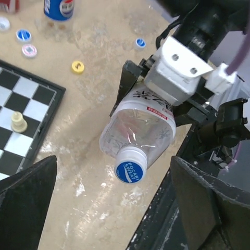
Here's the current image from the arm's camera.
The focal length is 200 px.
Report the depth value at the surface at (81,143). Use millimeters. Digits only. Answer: 419
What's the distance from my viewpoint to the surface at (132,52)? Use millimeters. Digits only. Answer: 547
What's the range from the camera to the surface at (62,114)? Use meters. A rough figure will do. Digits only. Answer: 0.42
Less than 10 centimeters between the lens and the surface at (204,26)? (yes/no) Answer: No
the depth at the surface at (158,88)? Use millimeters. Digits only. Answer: 185
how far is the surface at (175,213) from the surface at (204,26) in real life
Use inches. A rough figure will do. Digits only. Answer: 15
